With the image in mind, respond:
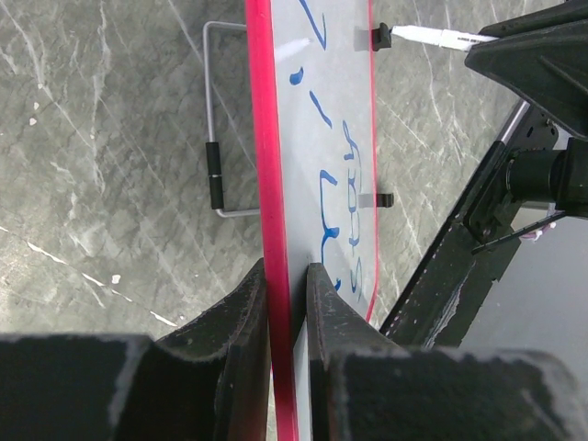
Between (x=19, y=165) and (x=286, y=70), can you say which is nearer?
(x=286, y=70)

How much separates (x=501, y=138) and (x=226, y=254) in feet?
1.216

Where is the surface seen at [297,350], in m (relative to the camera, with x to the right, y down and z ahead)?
(0.001, 0.041, 0.124)

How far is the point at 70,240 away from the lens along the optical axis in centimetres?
28.6

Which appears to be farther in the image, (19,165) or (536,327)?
(536,327)

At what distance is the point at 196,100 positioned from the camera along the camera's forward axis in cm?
31.4

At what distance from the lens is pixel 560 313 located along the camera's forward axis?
59.5 cm

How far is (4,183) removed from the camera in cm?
26.5

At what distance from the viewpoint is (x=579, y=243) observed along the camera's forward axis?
23.43 inches

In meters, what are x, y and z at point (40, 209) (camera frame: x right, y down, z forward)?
(-0.173, -0.008, 0.276)

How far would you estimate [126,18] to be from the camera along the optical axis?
286 mm

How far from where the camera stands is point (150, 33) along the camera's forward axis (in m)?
0.294

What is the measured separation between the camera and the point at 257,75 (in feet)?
0.354

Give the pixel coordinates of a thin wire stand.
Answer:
(213,175)

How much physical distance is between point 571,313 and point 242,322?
702 millimetres

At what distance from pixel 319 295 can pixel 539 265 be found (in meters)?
0.566

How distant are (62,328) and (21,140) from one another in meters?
0.134

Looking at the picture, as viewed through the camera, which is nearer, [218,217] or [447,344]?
[218,217]
